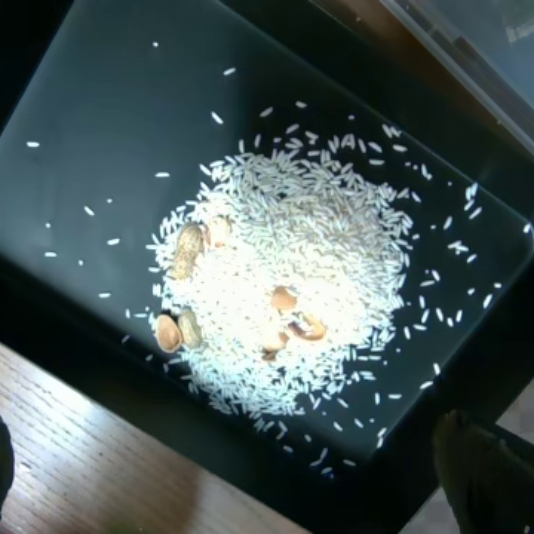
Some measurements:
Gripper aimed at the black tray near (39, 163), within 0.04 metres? No.
